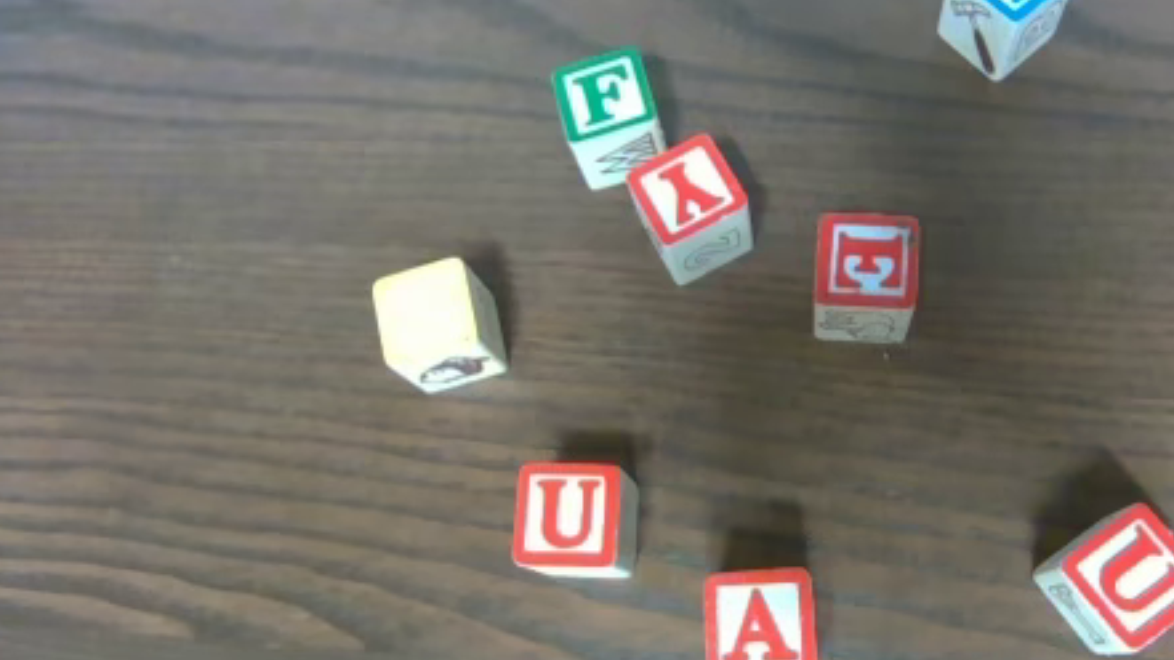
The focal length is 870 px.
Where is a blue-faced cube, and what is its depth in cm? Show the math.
Position in the image: (1004, 25)
Edge pixels: (941, 25), (1058, 25)
Size in the image = 1058 - 941 = 117 px
Actual size ≈ 3.9 cm
Distance = focal length * actual size / size in the image = 870 * 3.9 / 117 = 29.0 cm
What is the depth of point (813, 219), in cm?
29.8
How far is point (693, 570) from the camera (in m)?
0.27
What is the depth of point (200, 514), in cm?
29.5
